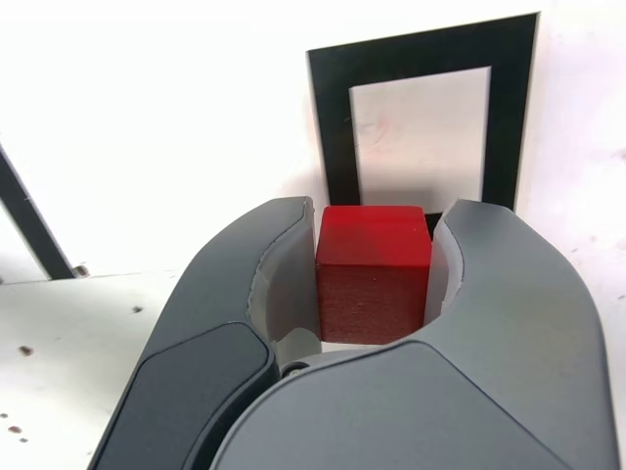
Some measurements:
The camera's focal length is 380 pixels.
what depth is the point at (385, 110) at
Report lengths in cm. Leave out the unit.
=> 18.1
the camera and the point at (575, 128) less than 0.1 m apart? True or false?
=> false
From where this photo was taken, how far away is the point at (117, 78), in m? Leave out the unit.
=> 0.182
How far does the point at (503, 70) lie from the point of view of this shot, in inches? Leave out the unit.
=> 6.6
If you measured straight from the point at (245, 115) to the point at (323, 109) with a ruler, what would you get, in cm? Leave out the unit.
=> 3.8
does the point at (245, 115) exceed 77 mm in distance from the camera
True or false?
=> true
